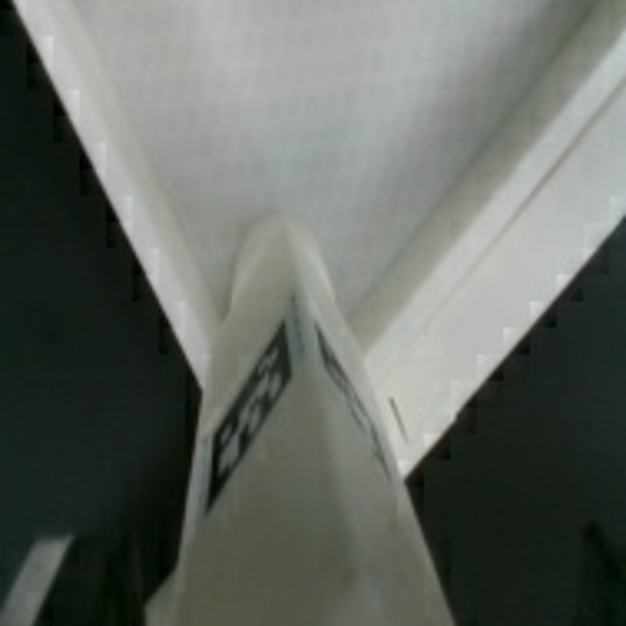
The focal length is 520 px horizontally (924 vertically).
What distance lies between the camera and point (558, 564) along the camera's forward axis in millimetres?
216

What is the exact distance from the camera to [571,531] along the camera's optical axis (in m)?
0.214

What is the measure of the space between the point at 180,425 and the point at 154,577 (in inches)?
1.39

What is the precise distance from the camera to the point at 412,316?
0.533 feet

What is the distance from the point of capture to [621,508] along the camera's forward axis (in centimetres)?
21.5

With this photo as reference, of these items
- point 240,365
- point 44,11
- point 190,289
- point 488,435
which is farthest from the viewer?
point 488,435

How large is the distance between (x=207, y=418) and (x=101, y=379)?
9.7 centimetres

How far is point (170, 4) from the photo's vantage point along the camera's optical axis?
0.540ft

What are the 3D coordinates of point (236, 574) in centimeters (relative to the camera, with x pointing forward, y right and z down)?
(7.4, -1.1, 2.1)

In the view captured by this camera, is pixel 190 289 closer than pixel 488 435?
Yes

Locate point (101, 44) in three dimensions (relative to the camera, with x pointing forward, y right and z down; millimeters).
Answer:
(164, -66, -47)

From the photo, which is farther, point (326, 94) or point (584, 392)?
point (584, 392)

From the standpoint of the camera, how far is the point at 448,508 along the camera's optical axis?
206 millimetres

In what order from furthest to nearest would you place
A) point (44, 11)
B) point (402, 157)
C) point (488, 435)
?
1. point (488, 435)
2. point (402, 157)
3. point (44, 11)

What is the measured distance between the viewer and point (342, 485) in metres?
0.068

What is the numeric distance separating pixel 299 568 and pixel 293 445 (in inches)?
0.67

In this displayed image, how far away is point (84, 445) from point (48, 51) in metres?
0.081

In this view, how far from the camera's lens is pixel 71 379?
7.14 inches

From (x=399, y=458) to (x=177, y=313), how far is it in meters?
0.074

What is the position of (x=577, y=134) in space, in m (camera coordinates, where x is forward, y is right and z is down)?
(0.159, 0.081, -0.031)

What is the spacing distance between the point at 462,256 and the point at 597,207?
0.146 feet

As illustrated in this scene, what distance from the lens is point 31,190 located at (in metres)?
0.170
